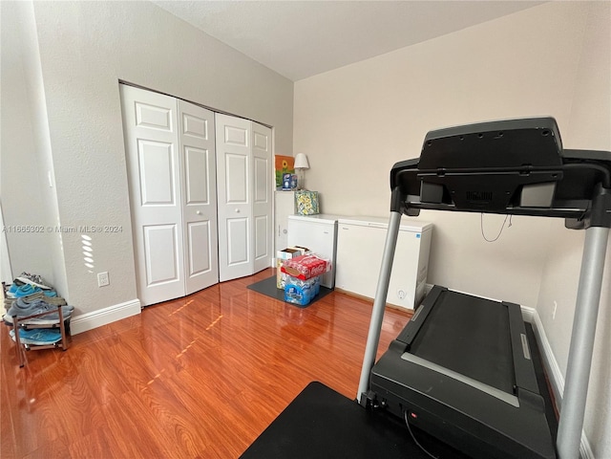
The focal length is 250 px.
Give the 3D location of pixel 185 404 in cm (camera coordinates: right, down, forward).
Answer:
(-62, 90, 129)

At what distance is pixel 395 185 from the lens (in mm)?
1110

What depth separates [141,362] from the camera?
5.18 ft

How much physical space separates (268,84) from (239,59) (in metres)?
0.47

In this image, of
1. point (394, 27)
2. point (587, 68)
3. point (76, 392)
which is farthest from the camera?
point (394, 27)

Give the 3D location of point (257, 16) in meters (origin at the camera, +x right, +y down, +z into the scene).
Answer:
(-0.43, -1.89, 2.21)

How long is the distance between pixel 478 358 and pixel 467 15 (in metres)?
2.64

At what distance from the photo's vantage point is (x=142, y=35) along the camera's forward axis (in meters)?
2.04

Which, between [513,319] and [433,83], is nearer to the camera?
[513,319]

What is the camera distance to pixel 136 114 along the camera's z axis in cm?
208

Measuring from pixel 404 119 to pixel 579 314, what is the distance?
237cm

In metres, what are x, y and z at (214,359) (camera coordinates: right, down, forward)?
(-0.60, 0.85, 1.63)

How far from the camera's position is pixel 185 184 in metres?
2.43

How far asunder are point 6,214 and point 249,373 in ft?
7.98

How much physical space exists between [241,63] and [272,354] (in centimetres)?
298

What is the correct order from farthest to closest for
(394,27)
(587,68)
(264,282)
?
(264,282), (394,27), (587,68)

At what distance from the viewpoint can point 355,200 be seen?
3.10 m

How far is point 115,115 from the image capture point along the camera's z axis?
194cm

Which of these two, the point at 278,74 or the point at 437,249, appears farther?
the point at 278,74

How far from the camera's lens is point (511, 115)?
214 cm

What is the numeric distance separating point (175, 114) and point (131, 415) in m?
2.25

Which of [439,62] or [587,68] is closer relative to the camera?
[587,68]

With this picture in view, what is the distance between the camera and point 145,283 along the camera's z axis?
2273mm
